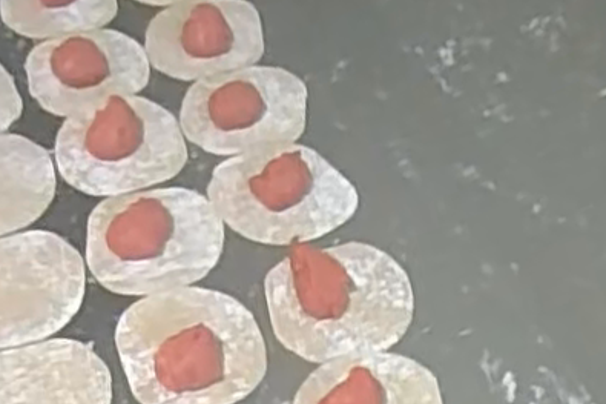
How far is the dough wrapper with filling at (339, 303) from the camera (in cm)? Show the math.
Edge pixels: (265, 301), (414, 301)
Physical span: about 8.7 cm
Apparent span = 414 - 265 = 149 px
Focal length: about 1060 px
Depth = focal length * physical span / apparent span = 1060 * 8.7 / 149 = 61.9 cm
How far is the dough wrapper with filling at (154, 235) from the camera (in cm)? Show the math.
Edge pixels: (86, 241), (224, 241)
Physical span: about 8.5 cm
Apparent span = 224 - 86 = 138 px
Depth = focal length * physical span / apparent span = 1060 * 8.5 / 138 = 65.3 cm
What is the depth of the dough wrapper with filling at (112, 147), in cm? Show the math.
Edge pixels: (54, 149), (188, 149)
Physical span: about 8.7 cm
Apparent span = 188 - 54 = 134 px
Depth = focal length * physical span / apparent span = 1060 * 8.7 / 134 = 68.8 cm
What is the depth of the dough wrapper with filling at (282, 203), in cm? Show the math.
Edge pixels: (207, 195), (358, 195)
Physical span: about 9.5 cm
Apparent span = 358 - 207 = 151 px
Depth = focal length * physical span / apparent span = 1060 * 9.5 / 151 = 66.7 cm
